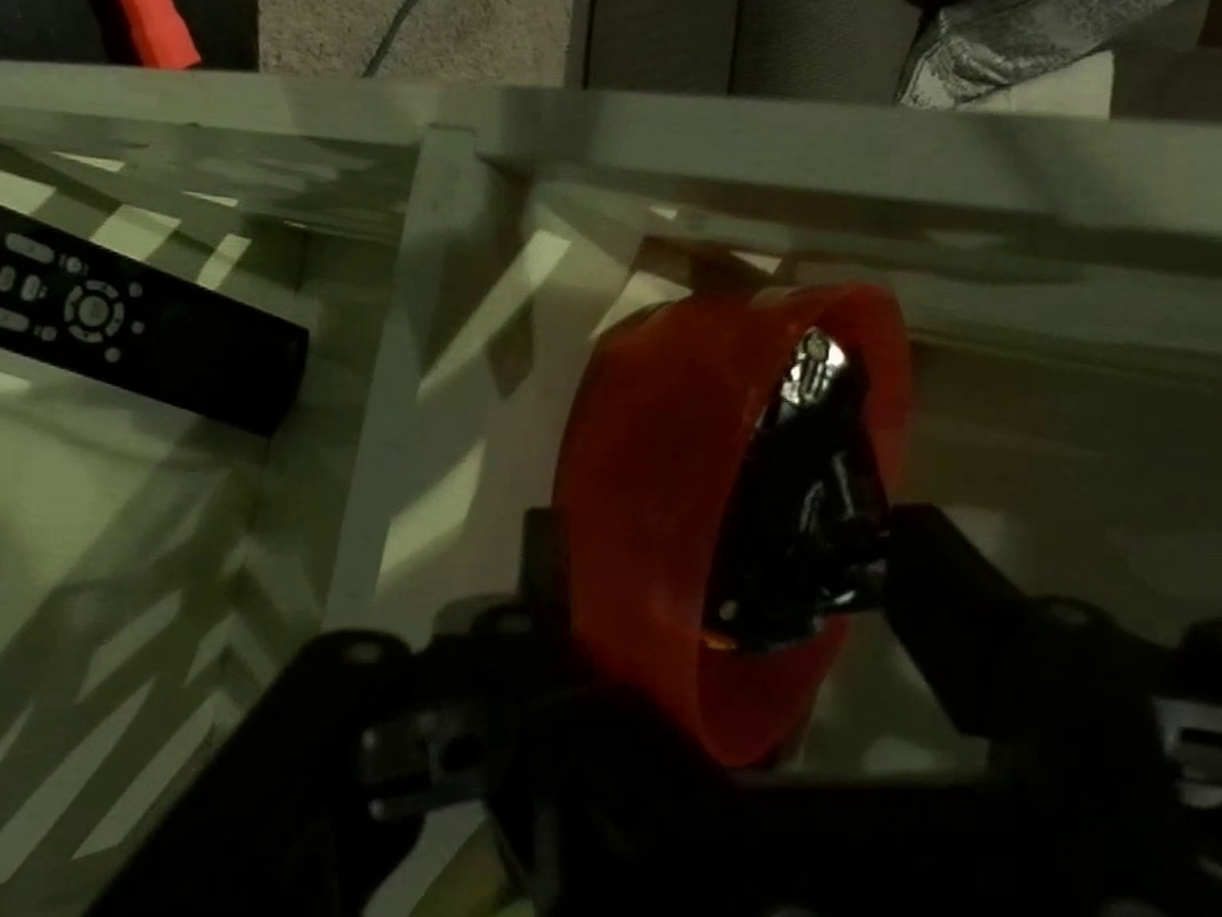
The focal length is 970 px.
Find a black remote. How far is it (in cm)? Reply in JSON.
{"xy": [36, 295], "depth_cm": 39.5}
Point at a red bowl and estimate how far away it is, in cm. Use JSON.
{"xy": [644, 480], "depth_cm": 20.3}
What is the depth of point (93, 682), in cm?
49.3
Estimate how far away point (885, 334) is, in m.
0.24
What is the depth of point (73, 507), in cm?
46.0
